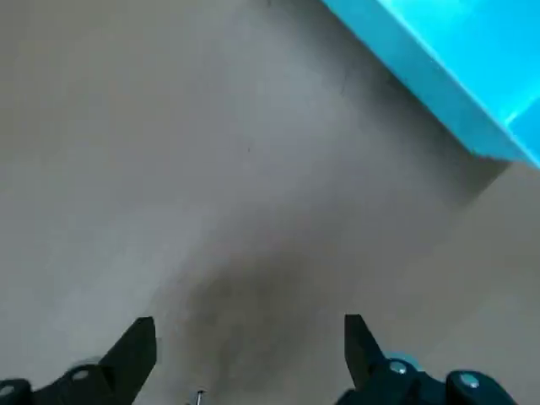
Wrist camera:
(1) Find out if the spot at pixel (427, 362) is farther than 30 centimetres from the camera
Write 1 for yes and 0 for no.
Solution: 1
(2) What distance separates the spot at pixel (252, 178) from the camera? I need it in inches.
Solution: 14.7 inches
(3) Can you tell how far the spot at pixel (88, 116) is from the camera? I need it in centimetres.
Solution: 37.1 centimetres
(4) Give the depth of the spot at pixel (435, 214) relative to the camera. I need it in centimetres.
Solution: 36.9 centimetres
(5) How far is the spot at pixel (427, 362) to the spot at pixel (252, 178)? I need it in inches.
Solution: 12.1 inches
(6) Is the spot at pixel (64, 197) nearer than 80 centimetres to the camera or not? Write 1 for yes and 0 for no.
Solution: 1
